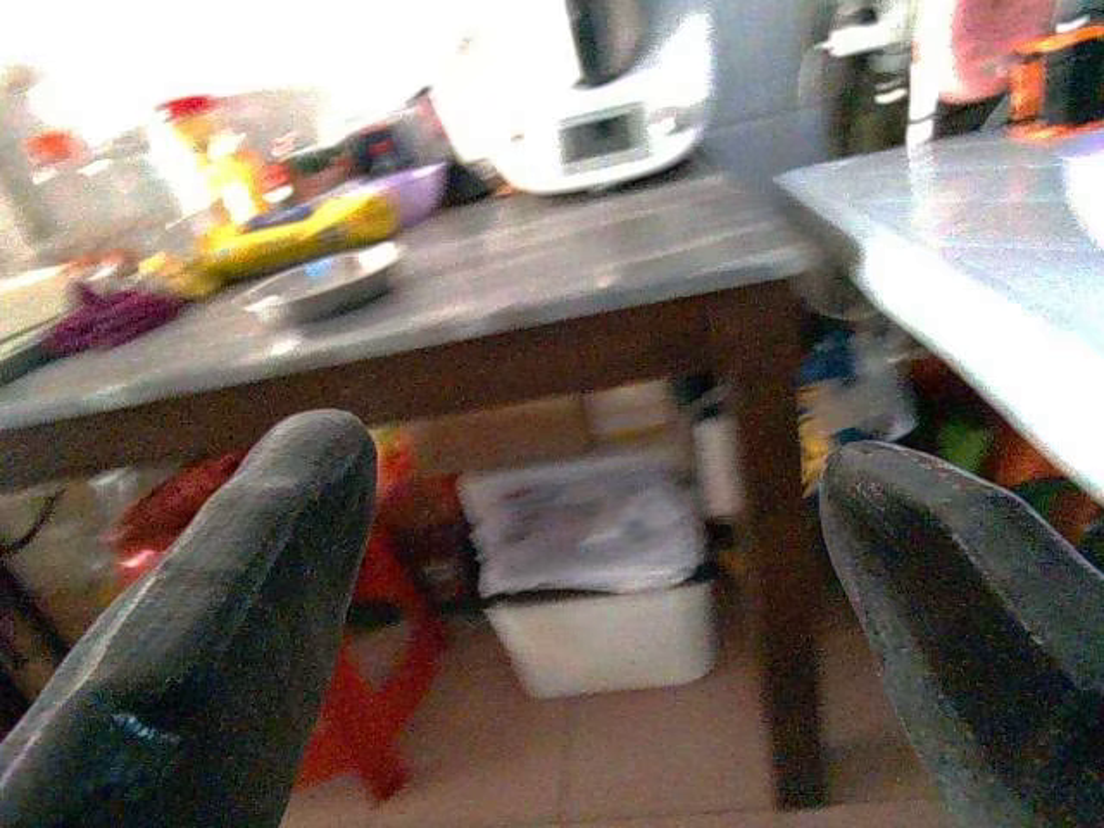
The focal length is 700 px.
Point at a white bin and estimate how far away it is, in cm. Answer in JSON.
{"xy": [604, 628], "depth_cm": 96.2}
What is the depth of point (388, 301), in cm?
62.8
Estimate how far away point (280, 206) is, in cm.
102.7
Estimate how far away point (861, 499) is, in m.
0.090
